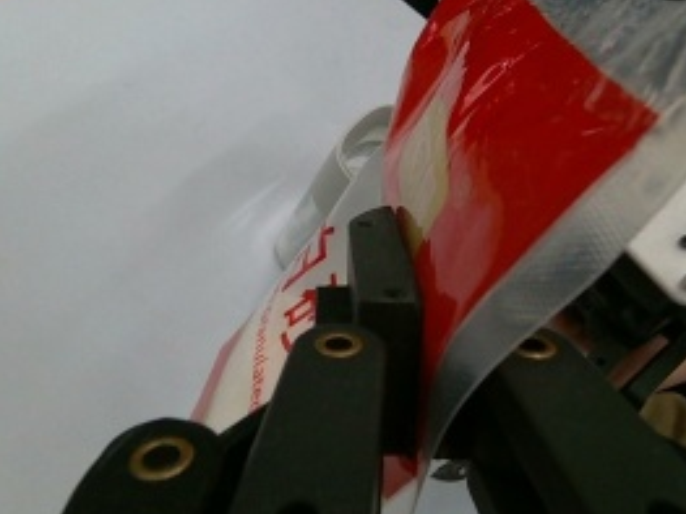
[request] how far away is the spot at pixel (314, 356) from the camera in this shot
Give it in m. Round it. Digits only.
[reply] 0.07
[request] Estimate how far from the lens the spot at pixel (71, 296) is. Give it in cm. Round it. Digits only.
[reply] 30
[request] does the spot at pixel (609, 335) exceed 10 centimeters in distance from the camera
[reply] Yes
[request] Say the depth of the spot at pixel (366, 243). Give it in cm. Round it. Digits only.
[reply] 10
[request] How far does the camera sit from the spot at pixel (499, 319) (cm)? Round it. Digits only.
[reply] 7
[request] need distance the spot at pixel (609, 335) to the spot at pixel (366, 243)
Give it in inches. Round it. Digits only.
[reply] 6
